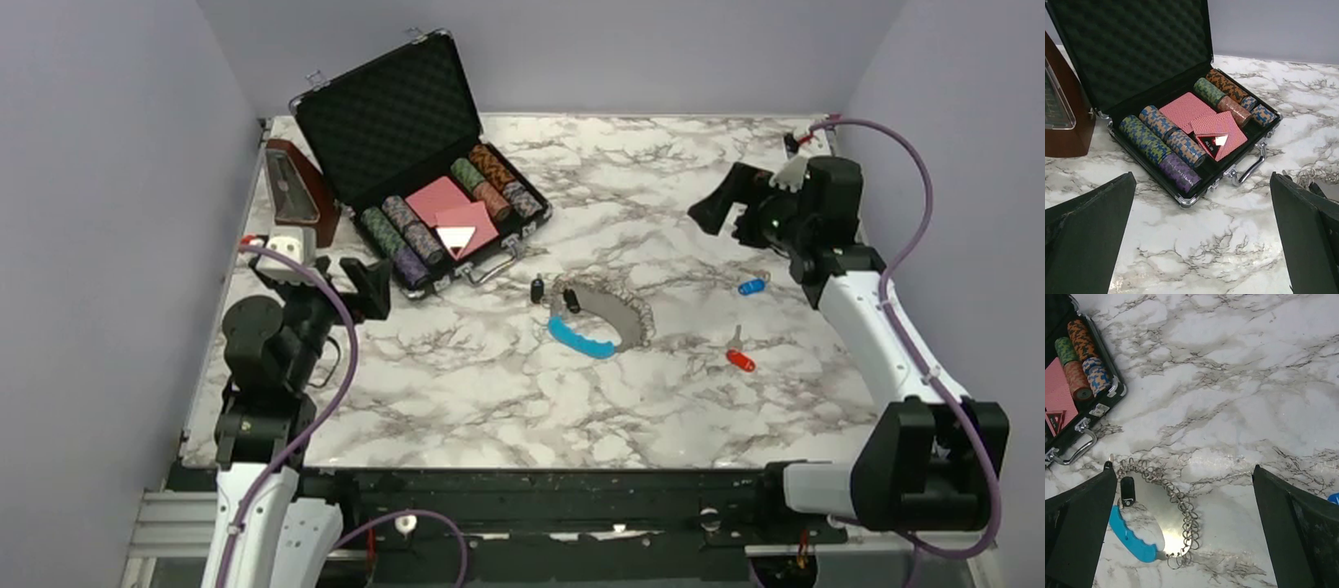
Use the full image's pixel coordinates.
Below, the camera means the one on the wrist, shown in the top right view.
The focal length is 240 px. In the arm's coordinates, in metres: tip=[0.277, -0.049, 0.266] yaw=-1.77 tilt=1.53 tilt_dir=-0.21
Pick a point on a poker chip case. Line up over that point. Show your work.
Poker chip case: pixel (1137, 49)
Spot straight below the gripper: (1171, 266)
Offset right in the picture ≈ -0.104 m
Offset up in the picture ≈ 0.334 m
Picture right, in the arm's axes = (cos(yaw), sin(yaw)) = (cos(-1.77), sin(-1.77)) = (-0.198, -0.980)
Picture up, in the arm's axes = (-sin(yaw), cos(yaw)) = (0.980, -0.198)
Move = offset right × picture right + offset up × picture up = -0.104 × (-0.198, -0.980) + 0.334 × (0.980, -0.198) = (0.348, 0.036) m
Target = tip + move = (0.277, -0.049) + (0.348, 0.036) = (0.625, -0.013) m
Length of the move = √(0.348² + 0.036²) = 0.350 m
Lined up before moving (within 0.02 m)? 0.350 ≥ 0.02, so no
